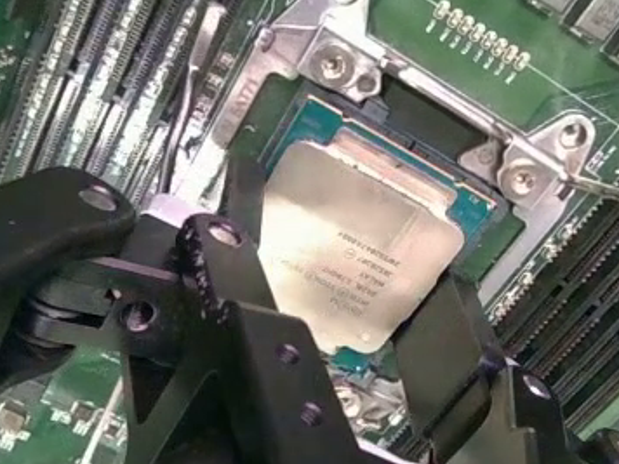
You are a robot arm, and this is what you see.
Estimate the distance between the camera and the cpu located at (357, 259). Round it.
It's roughly 15 cm from the lens.
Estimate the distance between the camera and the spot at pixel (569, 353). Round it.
It's roughly 17 cm from the lens.
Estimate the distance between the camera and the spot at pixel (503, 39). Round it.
It's roughly 14 cm from the lens.
